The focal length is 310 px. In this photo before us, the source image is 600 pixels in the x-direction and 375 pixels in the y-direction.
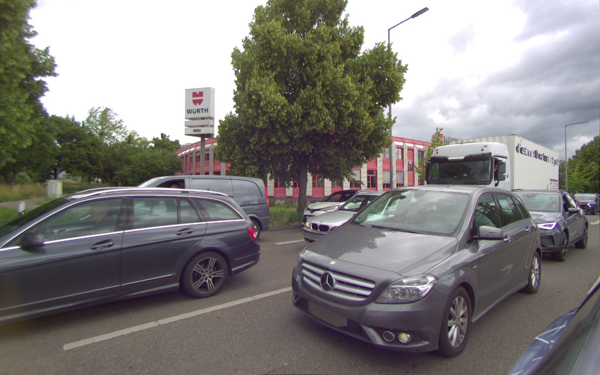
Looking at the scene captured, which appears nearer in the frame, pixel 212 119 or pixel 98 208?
pixel 98 208

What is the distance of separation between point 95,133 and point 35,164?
17.5 metres

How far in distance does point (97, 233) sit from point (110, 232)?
0.42 ft

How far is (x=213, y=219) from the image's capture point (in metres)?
4.42

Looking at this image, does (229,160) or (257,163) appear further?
(229,160)

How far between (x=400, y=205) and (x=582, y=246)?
684cm

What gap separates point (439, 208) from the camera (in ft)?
18.1

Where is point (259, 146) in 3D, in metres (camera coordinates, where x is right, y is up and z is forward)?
(-1.46, 1.46, 12.58)

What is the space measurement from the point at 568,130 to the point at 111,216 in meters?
56.9

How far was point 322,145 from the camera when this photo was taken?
1413 centimetres

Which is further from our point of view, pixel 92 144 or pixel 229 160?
pixel 92 144

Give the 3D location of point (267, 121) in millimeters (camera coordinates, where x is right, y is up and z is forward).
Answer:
(-1059, 2246, 11571)

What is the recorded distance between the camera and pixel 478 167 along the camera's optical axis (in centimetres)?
1296

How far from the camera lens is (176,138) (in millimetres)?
63757

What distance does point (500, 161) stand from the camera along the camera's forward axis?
10.8 meters

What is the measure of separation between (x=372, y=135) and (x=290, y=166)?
4662 mm

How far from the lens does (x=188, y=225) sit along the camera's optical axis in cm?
410

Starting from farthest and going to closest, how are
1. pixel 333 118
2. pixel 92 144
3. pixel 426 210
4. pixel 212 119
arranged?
1. pixel 92 144
2. pixel 212 119
3. pixel 333 118
4. pixel 426 210

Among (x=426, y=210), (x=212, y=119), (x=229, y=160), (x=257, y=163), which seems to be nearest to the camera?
(x=426, y=210)

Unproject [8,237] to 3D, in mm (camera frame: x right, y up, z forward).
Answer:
(-2874, -518, 3106)

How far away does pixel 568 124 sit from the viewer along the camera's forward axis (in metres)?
43.3

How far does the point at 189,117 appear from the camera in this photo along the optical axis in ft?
73.8

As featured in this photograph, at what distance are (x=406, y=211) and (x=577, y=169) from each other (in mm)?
65051
